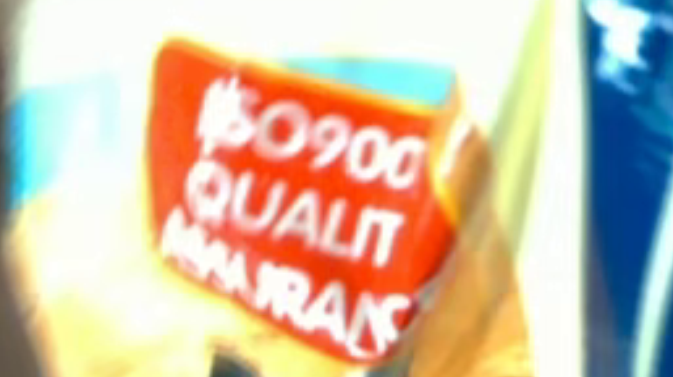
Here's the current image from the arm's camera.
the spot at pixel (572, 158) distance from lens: 0.122 m
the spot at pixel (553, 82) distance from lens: 0.121 m
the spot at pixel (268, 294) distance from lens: 0.163 m
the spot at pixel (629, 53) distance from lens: 0.111 m
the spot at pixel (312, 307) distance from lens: 0.157 m
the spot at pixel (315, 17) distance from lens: 0.149 m
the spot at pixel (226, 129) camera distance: 0.163 m
